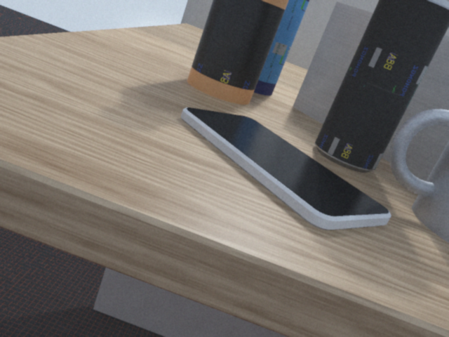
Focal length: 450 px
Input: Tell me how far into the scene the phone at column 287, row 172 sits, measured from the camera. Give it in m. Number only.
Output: 0.260
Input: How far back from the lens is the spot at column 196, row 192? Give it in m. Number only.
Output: 0.211
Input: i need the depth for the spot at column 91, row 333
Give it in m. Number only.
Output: 1.220
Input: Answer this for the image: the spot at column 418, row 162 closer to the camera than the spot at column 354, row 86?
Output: no
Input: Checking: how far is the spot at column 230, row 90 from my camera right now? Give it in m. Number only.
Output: 0.413
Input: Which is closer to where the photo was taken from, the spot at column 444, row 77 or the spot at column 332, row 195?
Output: spot at column 332, row 195
